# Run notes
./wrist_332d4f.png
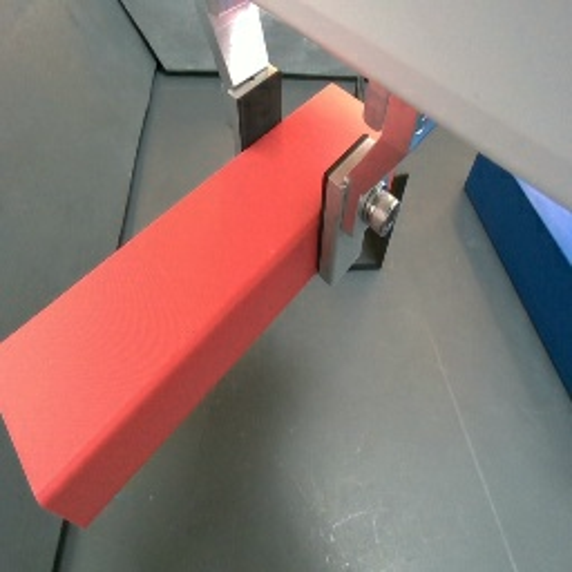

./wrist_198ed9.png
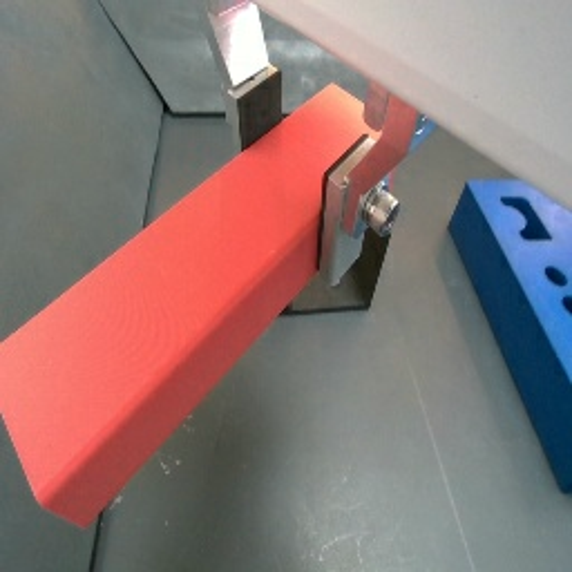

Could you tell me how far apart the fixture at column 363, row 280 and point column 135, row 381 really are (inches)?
10.5
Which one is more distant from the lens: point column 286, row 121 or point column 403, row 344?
point column 403, row 344
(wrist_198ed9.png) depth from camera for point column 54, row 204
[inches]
11.6
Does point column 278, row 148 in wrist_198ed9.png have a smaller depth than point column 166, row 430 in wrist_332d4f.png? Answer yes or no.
No
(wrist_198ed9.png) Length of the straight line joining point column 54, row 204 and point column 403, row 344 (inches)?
12.7
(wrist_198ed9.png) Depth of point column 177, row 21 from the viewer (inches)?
19.4
